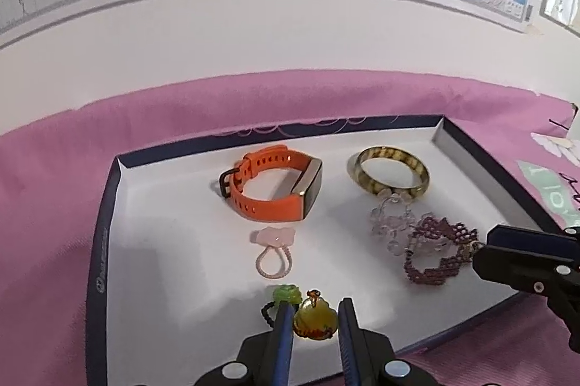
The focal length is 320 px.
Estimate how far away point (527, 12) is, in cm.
30.2
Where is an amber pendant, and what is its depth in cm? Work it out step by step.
Pixel: (315, 320)
Edge pixels: (307, 337), (326, 301)
Span in pixels = √((326 - 307)² + (337 - 301)²) = 41 px
Actual span ≈ 1.7 cm
Distance from the camera = focal length × actual span / span in pixels = 320 × 1.7 / 41 = 13.3 cm
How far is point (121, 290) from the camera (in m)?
0.156
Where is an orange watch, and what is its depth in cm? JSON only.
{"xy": [292, 208], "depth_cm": 19.7}
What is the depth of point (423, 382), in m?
0.072
